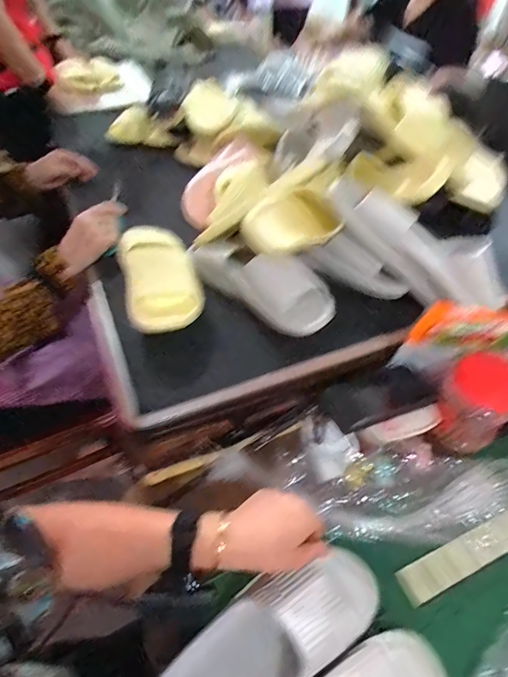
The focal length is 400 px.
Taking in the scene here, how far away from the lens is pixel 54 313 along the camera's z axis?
2.294 ft

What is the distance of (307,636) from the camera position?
40.4 cm

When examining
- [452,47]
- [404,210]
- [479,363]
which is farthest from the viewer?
[452,47]

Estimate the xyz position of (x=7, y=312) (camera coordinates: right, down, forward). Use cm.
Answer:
(-39.1, -4.2, 64.1)

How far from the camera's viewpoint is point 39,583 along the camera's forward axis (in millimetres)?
333

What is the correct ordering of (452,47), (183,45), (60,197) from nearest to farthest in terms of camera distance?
1. (60,197)
2. (452,47)
3. (183,45)

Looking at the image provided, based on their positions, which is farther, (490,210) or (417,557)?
(490,210)

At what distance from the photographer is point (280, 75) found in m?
1.297

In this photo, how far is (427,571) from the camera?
0.492 metres

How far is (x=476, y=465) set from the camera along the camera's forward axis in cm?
57.2

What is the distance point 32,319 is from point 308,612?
578 mm

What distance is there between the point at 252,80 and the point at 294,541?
1479mm

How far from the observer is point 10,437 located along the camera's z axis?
82.3 cm

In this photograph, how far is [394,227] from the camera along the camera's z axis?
667 millimetres

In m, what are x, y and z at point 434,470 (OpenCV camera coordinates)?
(0.252, 0.185, 0.565)

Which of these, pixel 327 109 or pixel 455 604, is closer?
pixel 455 604

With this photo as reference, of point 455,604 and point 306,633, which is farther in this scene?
point 455,604

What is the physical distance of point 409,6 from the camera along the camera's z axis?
136.5 cm

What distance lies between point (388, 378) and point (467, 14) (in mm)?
1351

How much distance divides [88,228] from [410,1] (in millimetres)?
1378

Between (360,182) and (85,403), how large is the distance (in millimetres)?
707

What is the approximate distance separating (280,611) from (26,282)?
1.963 feet

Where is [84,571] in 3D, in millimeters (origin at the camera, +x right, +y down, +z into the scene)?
(-173, 238, 413)
